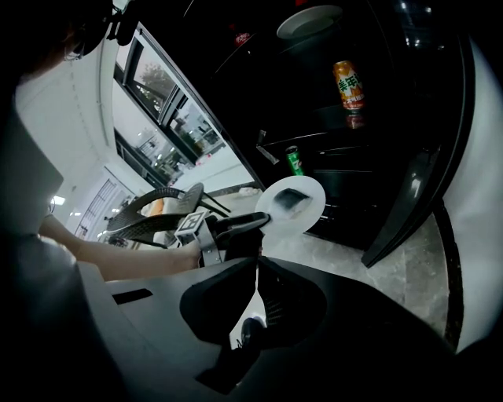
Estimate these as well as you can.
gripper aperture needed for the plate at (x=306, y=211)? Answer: 11.3 centimeters.
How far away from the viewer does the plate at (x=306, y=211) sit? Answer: 19.9 centimeters.
